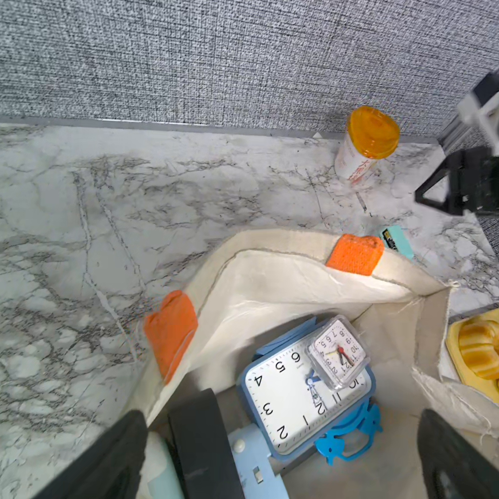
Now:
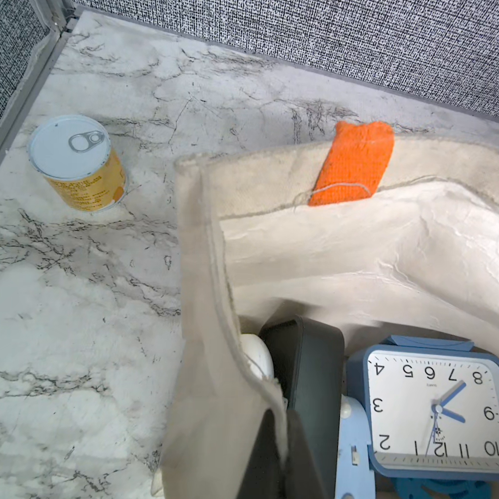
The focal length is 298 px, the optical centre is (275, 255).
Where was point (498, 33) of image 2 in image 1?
[257, 65]
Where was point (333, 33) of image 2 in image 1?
[103, 86]
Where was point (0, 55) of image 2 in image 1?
out of view
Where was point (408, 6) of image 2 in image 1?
[164, 54]
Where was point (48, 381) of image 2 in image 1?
out of view
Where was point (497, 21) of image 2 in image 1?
[250, 56]
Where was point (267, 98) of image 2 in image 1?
[40, 167]
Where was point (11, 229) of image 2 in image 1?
out of view
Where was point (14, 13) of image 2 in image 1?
out of view
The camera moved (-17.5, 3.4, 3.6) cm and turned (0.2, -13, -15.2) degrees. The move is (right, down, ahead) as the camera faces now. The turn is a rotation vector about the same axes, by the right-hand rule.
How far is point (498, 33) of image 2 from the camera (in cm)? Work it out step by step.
In image 1: (257, 65)
Lens distortion: small, but non-square pixels can throw off triangulation
Depth ≈ 44.2 cm
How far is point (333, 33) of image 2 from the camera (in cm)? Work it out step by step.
In image 1: (103, 86)
Lens distortion: small, but non-square pixels can throw off triangulation
Depth ≈ 46.5 cm
